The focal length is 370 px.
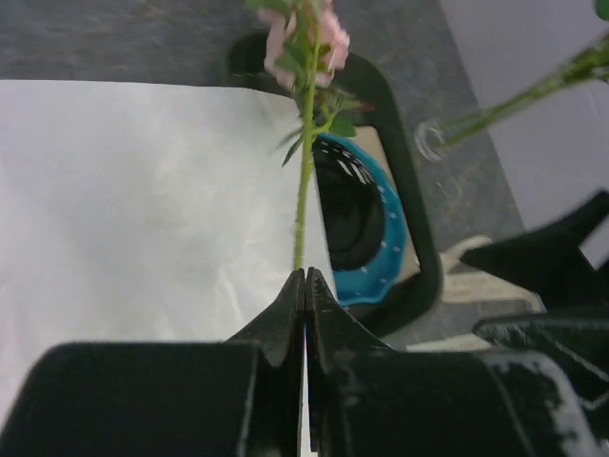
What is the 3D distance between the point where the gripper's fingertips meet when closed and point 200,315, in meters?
0.206

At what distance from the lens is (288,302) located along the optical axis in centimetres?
10.5

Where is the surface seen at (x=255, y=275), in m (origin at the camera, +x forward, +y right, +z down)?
(0.330, -0.048, 0.040)

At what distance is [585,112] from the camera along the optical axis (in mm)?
670

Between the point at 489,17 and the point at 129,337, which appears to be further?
the point at 489,17

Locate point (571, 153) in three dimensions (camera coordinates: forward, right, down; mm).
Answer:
(701, 497, -145)

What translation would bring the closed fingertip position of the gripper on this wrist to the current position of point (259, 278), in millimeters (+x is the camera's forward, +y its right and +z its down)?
(181, -43, 24)

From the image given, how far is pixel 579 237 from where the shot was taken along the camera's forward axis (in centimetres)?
29.4

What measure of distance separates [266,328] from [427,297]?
417mm

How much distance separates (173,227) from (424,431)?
0.315 m

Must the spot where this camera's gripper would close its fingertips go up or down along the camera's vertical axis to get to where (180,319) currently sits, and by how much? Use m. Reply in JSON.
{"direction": "down", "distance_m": 0.059}

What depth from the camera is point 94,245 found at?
30.6 cm

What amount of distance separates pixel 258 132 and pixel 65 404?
34.2 cm

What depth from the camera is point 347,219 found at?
41.9 centimetres

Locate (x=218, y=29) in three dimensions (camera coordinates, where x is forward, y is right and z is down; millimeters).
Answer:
(438, -109, -238)

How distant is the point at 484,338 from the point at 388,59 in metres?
0.513

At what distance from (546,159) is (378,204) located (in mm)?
503

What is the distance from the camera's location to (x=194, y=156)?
0.328 metres

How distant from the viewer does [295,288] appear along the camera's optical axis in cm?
11.9

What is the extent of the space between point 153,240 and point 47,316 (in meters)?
0.097

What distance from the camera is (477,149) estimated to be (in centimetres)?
71.8

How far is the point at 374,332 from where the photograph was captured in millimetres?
419

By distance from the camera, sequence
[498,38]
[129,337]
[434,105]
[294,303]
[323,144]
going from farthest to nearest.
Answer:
[498,38]
[434,105]
[323,144]
[129,337]
[294,303]

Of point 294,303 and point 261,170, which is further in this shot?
point 261,170

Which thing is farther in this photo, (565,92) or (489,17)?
(489,17)

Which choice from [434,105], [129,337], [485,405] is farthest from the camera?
[434,105]

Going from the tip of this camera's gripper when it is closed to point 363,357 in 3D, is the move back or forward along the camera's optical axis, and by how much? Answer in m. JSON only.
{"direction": "back", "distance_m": 0.116}
